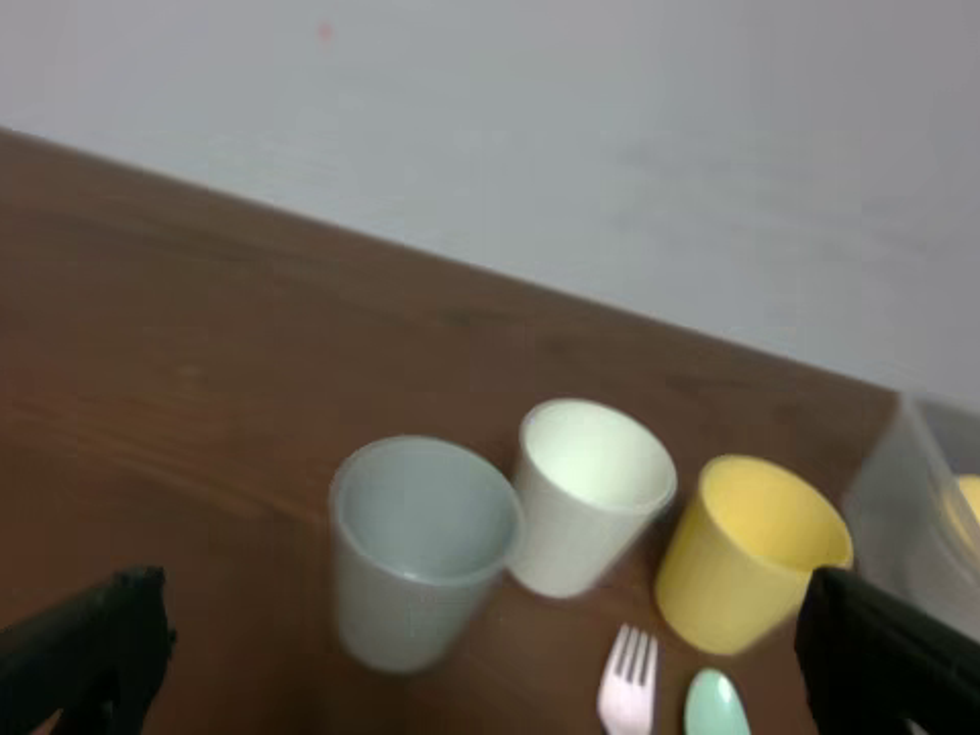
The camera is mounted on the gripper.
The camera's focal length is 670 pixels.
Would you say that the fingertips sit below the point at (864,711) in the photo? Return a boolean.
false
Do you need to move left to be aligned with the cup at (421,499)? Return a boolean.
true
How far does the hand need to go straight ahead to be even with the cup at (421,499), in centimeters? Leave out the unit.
18.5
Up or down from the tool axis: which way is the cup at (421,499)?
down
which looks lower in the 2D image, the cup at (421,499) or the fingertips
the fingertips
